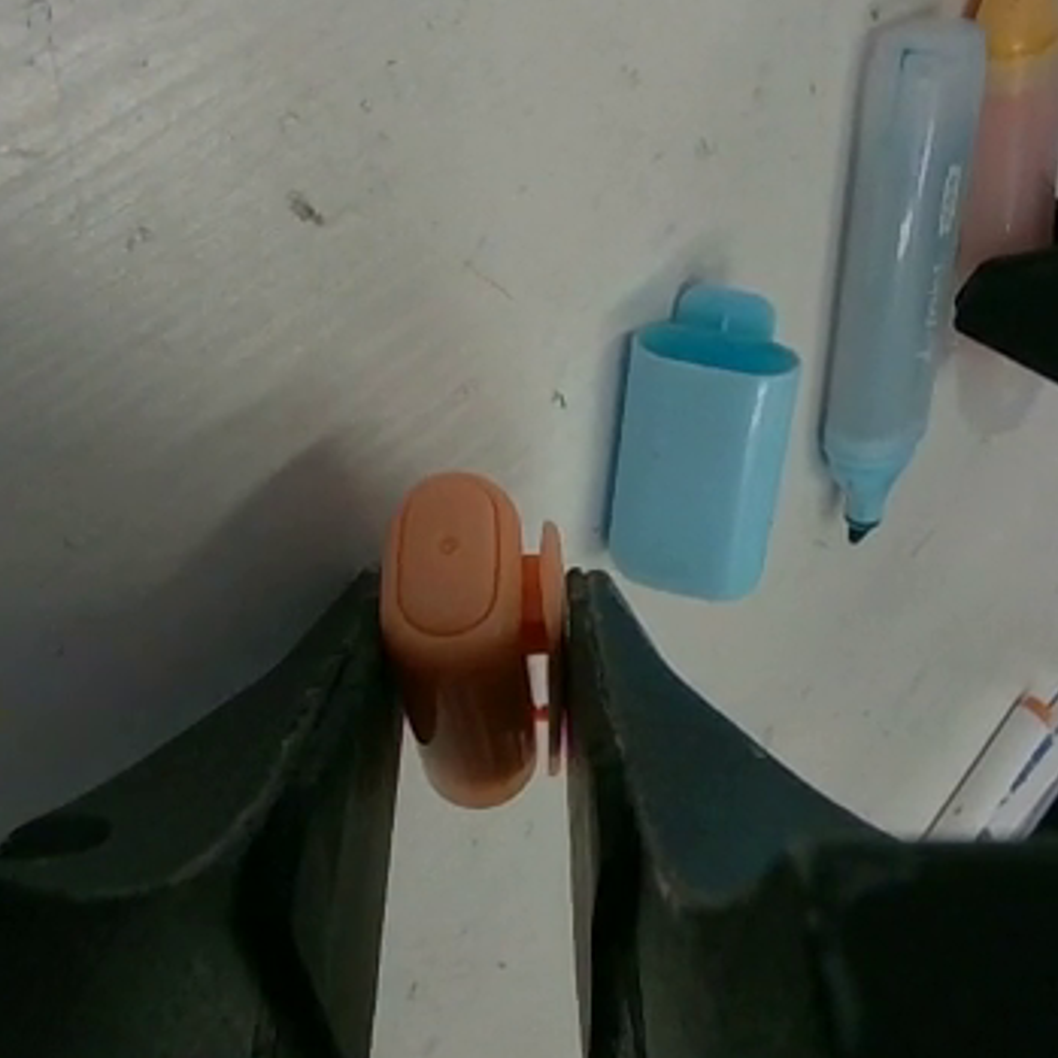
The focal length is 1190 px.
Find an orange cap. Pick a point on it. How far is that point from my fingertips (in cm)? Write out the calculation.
Where the fingertips would meet: at (502, 575), depth ~ 14.8 cm
Orange cap: at (471, 604), depth ~ 11.9 cm
Ahead = object depth - fingertip depth = 11.9 - 14.8 = -2.9 cm
Right of the fingertips ~ -0.1 cm
Down from the fingertips ~ -0.2 cm
Distance = sqrt(ahead**2 + right**2 + down**2) = sqrt((-2.9)**2 + (-0.1)**2 + (-0.2)**2) = 2.9 cm
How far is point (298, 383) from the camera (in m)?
0.129
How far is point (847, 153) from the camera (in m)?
0.196
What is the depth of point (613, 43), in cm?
14.5
